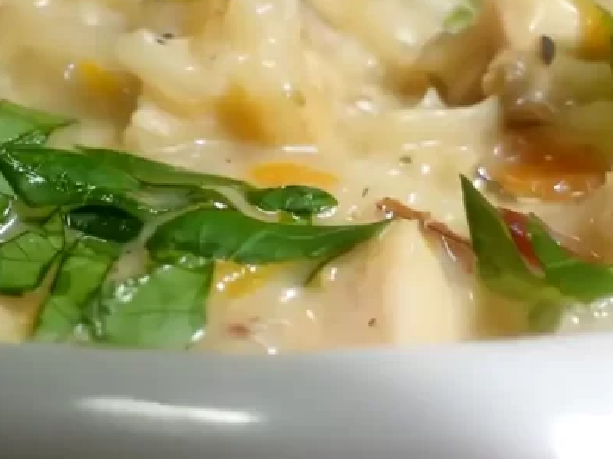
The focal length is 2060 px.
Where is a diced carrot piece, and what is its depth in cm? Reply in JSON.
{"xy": [547, 168], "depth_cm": 24.6}
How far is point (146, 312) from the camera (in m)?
0.193
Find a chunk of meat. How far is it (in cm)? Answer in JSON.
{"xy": [398, 293], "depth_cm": 19.5}
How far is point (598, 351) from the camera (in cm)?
15.9
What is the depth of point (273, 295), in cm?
19.8
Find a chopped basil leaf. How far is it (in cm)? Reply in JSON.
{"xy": [576, 270], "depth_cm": 19.7}
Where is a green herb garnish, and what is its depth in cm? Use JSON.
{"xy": [58, 211], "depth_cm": 21.2}
